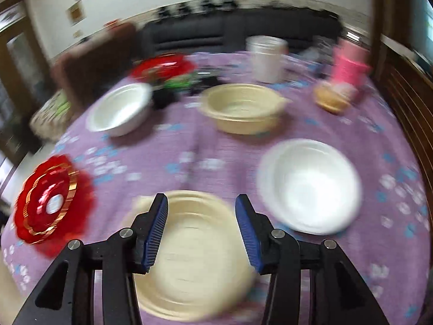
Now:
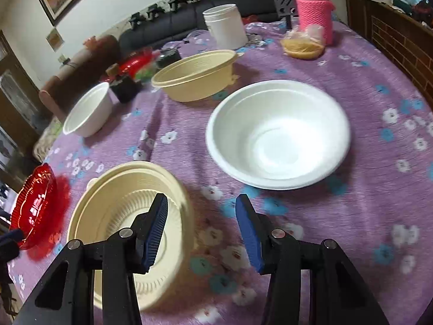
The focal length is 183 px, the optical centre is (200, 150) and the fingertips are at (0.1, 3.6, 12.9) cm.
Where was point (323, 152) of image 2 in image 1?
[337, 208]
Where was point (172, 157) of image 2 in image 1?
[215, 185]
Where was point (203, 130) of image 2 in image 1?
[245, 166]
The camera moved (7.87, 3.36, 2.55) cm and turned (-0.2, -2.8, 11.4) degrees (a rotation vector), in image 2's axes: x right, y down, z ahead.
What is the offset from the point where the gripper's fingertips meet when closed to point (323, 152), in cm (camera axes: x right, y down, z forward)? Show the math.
Same point in image 1: (337, 208)
Lens distortion: too large to triangulate
Estimated depth ≈ 13.8 cm
Right of the camera ≈ 11.2 cm
Down from the camera ≈ 0.2 cm
Offset = (right, down, depth) - fingertips = (11.2, 0.2, 13.8) - (0.1, 3.6, 12.9) = (11.1, -3.4, 0.9) cm
Is that point where the fingertips would close? no
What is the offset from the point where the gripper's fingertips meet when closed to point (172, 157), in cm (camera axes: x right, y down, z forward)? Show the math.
Same point in image 1: (215, 185)
Lens distortion: small
Corrected for the turn = (215, 185) rotated by (0.2, 2.8, -11.4) degrees = (231, 180)
Shift in x = 231 - 172 = 59 px
Pixels from centre = 231 - 200 = 31 px
Depth = (focal length · move right - pixels from centre · move ahead) / shift = (183 · 7.87 - 31 · 2.55) / 59 = (1440.21 - 79.05) / 59 = 1361.16 / 59 = 23.1 cm
Right of the camera = (x - centre x) · depth / focal length = (172 - 200) · 23.1 / 183 = -3.5 cm
Down from the camera = (y - centre y) · depth / focal length = (157 - 150) · 23.1 / 183 = 0.9 cm
Offset = (right, down, depth) - fingertips = (-3.5, 0.9, 23.1) - (0.1, 3.6, 12.9) = (-3.6, -2.7, 10.2) cm
Is that point where the fingertips would close? no
